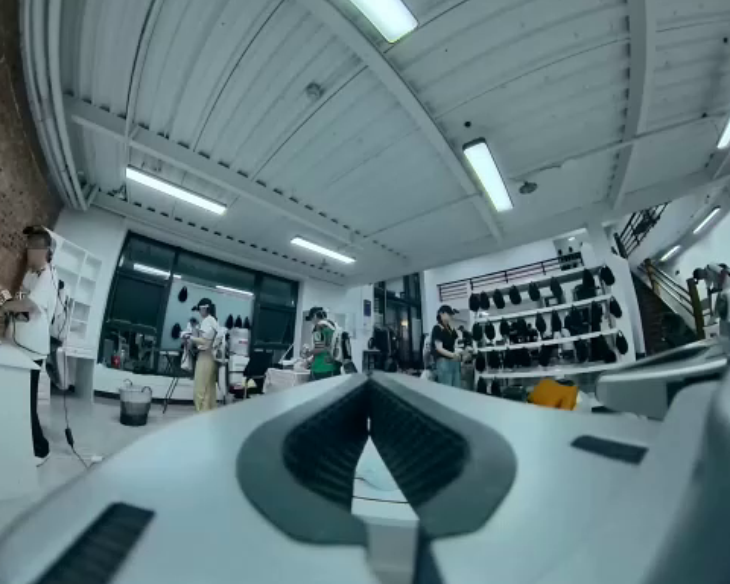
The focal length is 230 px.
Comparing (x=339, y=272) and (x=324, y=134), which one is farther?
(x=339, y=272)

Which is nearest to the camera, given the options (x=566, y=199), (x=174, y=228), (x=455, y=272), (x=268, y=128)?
(x=268, y=128)

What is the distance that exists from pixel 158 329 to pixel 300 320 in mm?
2609

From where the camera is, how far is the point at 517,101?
1318 mm

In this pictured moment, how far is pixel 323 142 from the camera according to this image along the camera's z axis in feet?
6.245

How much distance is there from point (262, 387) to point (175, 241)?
111.31 inches

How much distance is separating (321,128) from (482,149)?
1422mm

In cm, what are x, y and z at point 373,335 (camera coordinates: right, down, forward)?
(20.2, 105.8, 557.2)

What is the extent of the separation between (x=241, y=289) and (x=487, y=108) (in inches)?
185.45

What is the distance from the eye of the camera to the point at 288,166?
2208 mm

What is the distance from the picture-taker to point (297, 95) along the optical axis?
140.2 centimetres

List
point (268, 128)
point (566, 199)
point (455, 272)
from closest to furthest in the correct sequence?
point (268, 128) → point (566, 199) → point (455, 272)

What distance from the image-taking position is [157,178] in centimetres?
170.9

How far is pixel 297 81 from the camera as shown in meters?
1.283

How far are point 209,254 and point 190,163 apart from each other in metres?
2.298

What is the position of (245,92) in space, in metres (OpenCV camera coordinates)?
(-0.980, -1.586, 1.313)

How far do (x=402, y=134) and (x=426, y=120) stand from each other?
1.295ft

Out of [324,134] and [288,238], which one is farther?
[288,238]

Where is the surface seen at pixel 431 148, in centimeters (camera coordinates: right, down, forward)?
(66.3, -141.2, 195.4)

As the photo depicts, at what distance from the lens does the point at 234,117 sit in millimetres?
1542

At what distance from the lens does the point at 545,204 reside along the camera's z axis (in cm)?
268.9

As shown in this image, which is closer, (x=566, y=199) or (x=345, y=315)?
(x=566, y=199)

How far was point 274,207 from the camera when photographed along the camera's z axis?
2617 mm
